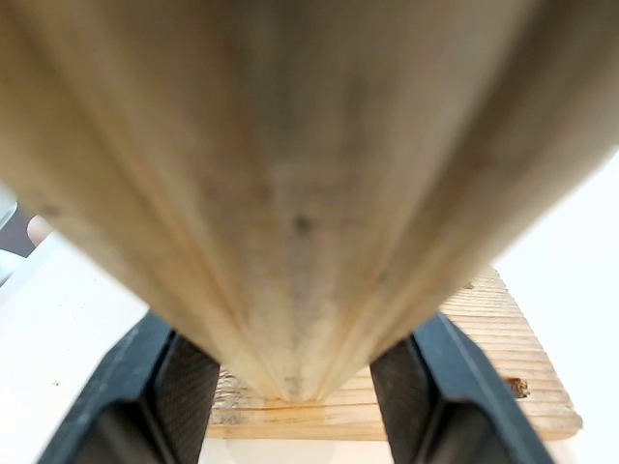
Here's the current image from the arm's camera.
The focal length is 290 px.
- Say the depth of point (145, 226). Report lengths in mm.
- roughly 46 mm
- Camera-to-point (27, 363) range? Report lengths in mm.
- roughly 176 mm
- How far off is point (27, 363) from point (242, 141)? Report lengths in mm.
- roughly 228 mm
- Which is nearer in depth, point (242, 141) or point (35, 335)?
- point (242, 141)
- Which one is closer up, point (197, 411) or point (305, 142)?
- point (305, 142)
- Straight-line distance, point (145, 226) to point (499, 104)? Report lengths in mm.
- roughly 52 mm
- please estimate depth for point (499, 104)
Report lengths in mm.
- roughly 36 mm
